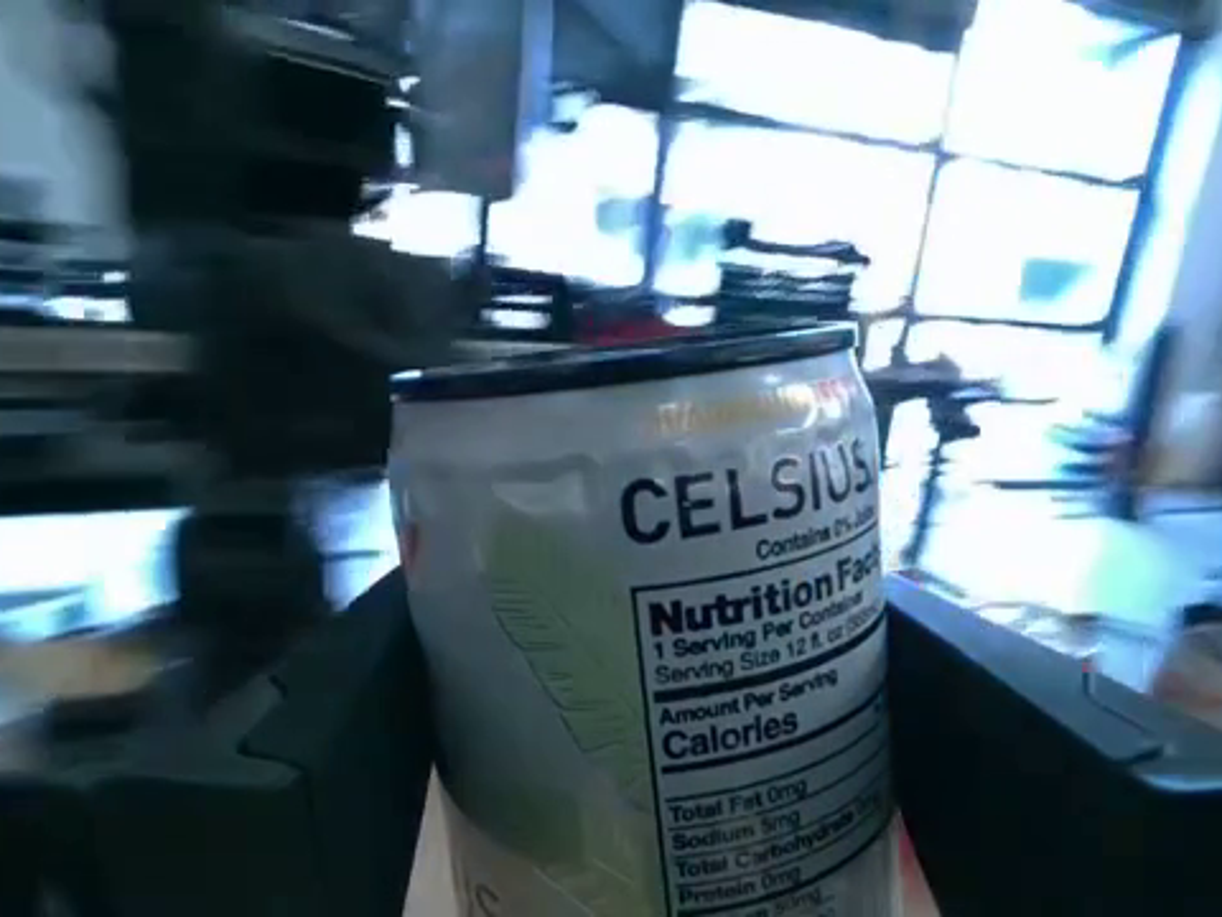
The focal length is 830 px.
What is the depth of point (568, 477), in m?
0.072
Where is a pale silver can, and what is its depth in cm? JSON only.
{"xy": [650, 640], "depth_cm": 7.3}
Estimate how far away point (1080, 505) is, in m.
4.030
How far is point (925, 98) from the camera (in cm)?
342.0
